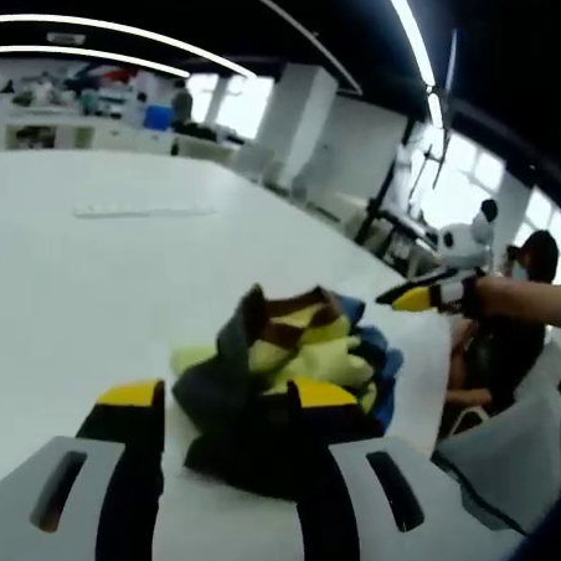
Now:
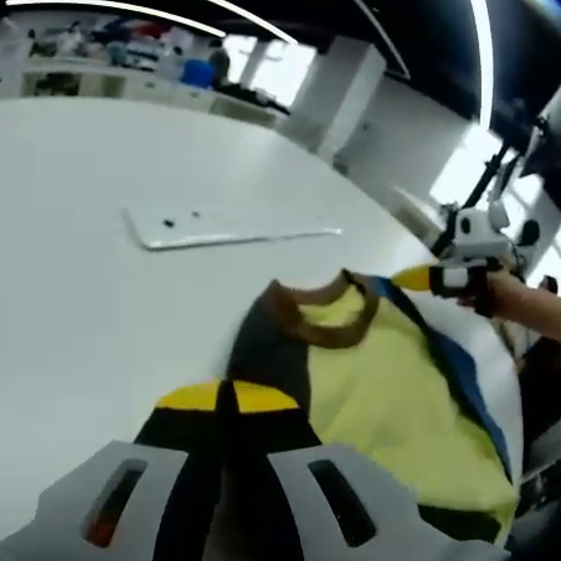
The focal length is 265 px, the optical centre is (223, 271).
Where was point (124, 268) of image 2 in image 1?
[70, 224]
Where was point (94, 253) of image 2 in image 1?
[58, 220]
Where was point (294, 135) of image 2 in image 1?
[248, 166]
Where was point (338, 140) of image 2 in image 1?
[297, 164]
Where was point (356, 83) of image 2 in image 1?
[310, 106]
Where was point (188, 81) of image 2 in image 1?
[149, 125]
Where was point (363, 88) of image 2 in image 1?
[317, 110]
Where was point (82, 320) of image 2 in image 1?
[50, 236]
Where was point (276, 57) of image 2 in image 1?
[236, 92]
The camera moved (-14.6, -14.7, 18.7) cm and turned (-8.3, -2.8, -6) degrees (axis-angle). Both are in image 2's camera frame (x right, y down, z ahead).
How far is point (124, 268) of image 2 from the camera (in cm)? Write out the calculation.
Same point in image 1: (70, 224)
Lens distortion: too large to triangulate
Depth ≈ 16.7 cm
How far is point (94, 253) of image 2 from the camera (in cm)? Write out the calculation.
Same point in image 1: (58, 220)
Lens distortion: too large to triangulate
Depth ≈ 16.6 cm
